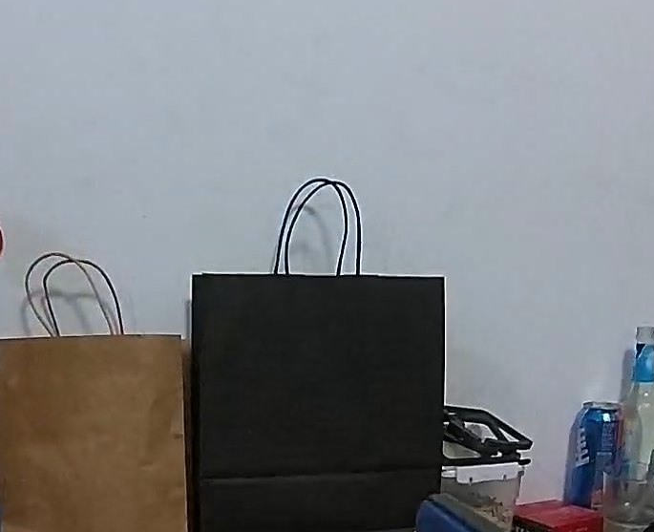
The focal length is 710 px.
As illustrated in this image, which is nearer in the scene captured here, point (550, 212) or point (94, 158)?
point (94, 158)

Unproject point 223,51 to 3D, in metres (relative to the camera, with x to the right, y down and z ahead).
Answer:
(-0.113, -0.250, 0.795)

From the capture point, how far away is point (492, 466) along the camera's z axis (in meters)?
0.744

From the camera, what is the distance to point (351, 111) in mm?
832

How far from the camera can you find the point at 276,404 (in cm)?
69.1

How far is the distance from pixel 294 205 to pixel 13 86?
34.8 cm

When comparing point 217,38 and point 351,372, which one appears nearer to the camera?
point 351,372

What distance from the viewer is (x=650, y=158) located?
0.946 m

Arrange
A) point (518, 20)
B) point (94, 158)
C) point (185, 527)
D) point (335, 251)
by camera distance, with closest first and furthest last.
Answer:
point (185, 527) → point (94, 158) → point (335, 251) → point (518, 20)

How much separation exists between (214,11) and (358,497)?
1.849 feet

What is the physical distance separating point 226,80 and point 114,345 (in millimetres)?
325

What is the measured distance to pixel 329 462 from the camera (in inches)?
27.51

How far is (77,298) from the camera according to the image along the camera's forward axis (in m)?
0.745

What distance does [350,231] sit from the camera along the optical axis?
0.828 meters

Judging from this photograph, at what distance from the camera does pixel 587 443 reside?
0.871m

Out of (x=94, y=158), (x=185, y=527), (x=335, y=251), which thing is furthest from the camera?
(x=335, y=251)

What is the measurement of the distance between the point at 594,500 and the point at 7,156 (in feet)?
2.720

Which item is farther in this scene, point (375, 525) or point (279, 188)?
point (279, 188)

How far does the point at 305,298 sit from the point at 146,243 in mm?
195

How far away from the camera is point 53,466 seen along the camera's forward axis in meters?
0.676

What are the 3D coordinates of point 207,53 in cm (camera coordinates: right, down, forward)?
(-13.1, -24.5, 79.0)

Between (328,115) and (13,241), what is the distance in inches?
15.22

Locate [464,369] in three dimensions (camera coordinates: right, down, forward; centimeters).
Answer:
(17.1, 12.4, 86.4)
